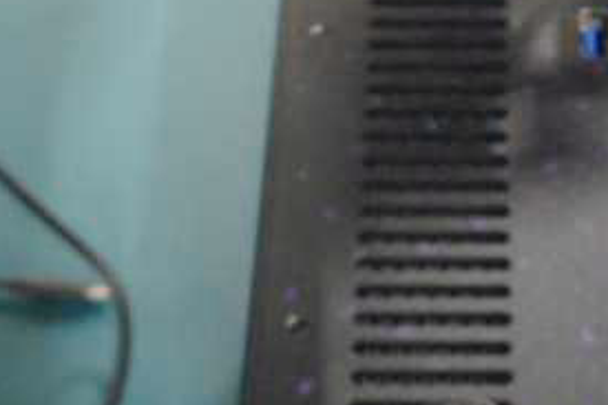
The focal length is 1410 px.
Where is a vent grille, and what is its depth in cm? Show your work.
Pixel: (436, 184)
Edges: (363, 141), (507, 141)
Span in the image = 507 - 363 = 144 px
Physical span ≈ 3.1 cm
Depth = focal length * physical span / span in the image = 1410 * 3.1 / 144 = 30.4 cm
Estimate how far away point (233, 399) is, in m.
0.500
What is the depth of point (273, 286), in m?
0.279
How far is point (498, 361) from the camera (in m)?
0.274
